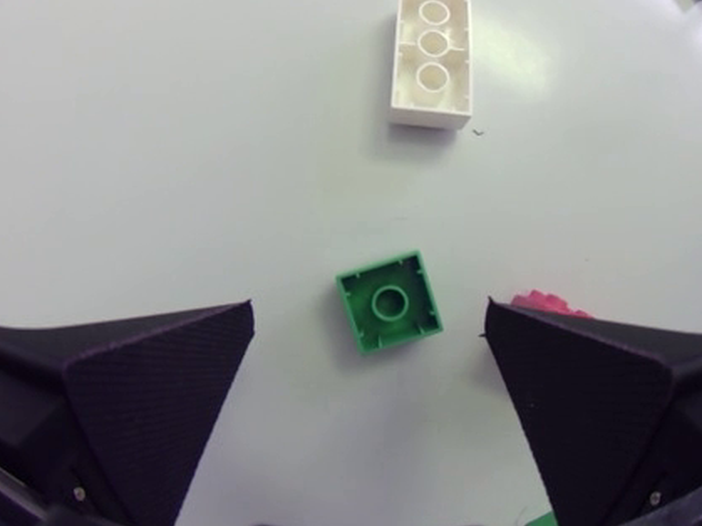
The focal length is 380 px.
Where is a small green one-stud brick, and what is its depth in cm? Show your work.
Location: (386, 290)
Edges: (348, 315), (430, 290)
Apparent size = sqrt((430 - 348)^2 + (315 - 290)^2) = 86 px
Physical size: about 3.1 cm
Distance = focal length * physical size / apparent size = 380 * 3.1 / 86 = 13.7 cm
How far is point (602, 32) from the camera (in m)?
0.163
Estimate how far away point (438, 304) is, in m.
0.154
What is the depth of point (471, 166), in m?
0.159
